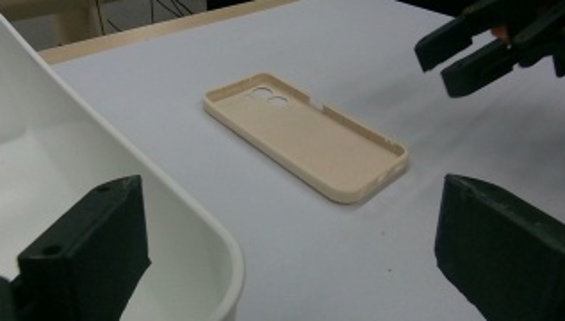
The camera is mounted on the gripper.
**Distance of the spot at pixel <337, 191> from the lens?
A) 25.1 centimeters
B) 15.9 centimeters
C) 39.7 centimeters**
A

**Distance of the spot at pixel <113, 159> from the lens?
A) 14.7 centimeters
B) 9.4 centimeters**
A

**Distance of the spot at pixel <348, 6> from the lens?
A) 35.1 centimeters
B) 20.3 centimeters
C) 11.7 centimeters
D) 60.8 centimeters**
D

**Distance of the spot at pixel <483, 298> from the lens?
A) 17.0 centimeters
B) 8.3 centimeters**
B

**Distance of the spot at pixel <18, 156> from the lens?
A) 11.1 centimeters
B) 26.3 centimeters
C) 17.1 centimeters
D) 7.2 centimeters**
B

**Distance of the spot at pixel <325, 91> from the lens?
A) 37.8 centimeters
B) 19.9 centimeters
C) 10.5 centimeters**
A

